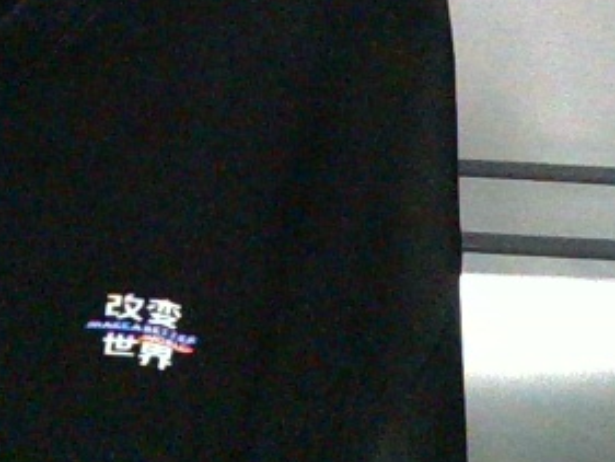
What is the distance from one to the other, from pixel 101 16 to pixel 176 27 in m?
0.025

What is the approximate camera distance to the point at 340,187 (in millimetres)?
332

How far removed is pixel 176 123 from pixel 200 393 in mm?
125

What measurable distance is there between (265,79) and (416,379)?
5.80 inches

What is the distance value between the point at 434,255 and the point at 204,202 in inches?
3.69

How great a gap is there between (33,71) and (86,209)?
0.056 meters

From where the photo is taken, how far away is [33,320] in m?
0.333

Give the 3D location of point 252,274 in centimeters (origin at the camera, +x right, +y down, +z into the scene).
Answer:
(-2.2, 1.7, 34.6)

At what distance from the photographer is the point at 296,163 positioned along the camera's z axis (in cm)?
32.4

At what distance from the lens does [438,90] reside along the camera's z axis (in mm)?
319

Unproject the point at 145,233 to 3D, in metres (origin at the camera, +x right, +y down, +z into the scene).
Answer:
(-0.061, 0.001, 0.324)

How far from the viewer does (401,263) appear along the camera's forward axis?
1.149ft

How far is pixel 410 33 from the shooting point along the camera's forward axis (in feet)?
0.999

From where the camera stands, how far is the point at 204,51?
0.959ft

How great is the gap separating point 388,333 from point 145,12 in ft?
0.546

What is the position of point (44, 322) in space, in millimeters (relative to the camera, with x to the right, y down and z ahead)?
(-102, 35, 335)

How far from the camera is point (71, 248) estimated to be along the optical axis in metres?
0.319

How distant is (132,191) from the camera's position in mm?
312
